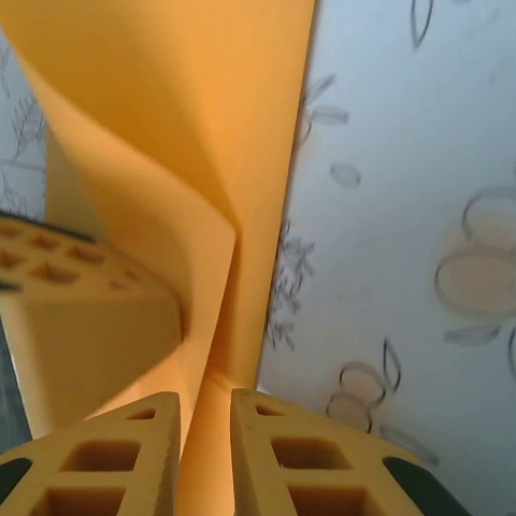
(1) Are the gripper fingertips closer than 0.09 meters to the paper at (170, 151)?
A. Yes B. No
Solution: A
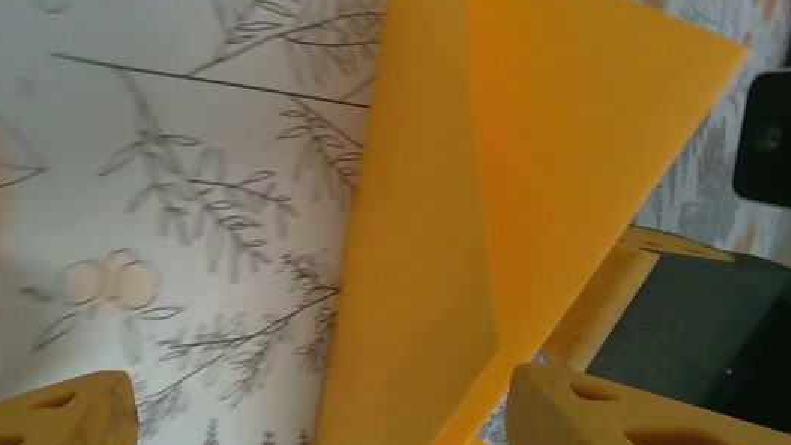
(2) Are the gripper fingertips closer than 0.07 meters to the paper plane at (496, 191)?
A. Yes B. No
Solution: A
